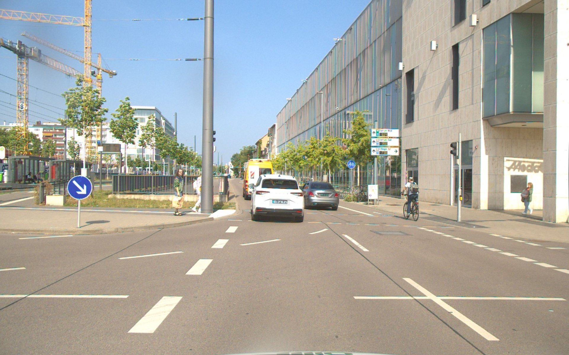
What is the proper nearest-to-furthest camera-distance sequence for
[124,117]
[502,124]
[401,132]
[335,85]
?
1. [502,124]
2. [124,117]
3. [401,132]
4. [335,85]

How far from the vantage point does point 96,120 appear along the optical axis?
79.8ft

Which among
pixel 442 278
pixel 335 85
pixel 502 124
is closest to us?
pixel 442 278

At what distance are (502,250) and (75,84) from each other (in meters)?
21.1

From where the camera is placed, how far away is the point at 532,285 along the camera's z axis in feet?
24.3

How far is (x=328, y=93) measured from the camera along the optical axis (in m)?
64.7

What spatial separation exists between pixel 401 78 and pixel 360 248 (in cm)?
2762

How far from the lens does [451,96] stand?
28.6m

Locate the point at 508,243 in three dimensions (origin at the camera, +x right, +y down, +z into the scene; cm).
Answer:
(594, 180, 1298)

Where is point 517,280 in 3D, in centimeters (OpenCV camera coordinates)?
(372, 165, 780)

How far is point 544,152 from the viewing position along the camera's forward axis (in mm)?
20088

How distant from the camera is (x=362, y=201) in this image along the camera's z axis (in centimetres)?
3535

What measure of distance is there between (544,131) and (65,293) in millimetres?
19696

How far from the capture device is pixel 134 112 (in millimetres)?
34078

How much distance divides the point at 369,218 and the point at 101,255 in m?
13.2

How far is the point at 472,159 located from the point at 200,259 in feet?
66.9

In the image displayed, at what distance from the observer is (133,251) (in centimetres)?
1001

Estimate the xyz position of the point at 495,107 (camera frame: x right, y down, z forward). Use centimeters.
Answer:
(1035, -320, 2392)

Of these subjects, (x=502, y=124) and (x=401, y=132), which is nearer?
(x=502, y=124)

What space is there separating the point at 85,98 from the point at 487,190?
21.1 m

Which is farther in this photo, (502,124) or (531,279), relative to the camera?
(502,124)

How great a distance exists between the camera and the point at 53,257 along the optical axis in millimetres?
9103

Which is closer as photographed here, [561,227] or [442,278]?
[442,278]
